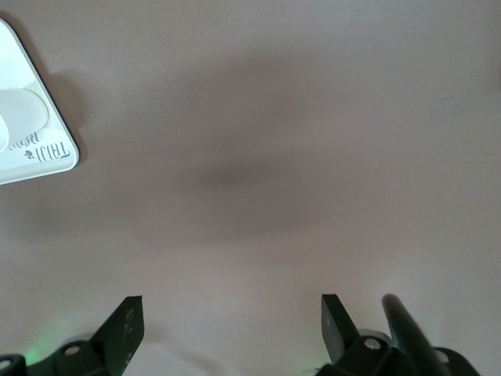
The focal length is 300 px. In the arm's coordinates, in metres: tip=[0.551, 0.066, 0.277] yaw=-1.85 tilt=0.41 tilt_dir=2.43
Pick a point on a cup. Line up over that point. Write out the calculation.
Cup: at (23, 111)
Where the gripper would land: (279, 136)
Gap right in the picture ≈ -0.341 m
Gap up in the picture ≈ 0.033 m
Picture right, in the arm's axes = (cos(yaw), sin(yaw)) = (cos(-1.85), sin(-1.85)) = (-0.276, -0.961)
Picture up, in the arm's axes = (-sin(yaw), cos(yaw)) = (0.961, -0.276)
Move = gap right × picture right + gap up × picture up = -0.341 × (-0.276, -0.961) + 0.033 × (0.961, -0.276) = (0.126, 0.319) m
New position = tip + move = (0.551, 0.066) + (0.126, 0.319) = (0.677, 0.385) m
Length of the move = √(0.126² + 0.319²) = 0.343 m
Lined up to begin with (within 0.02 m)? 0.343 ≥ 0.02, so no
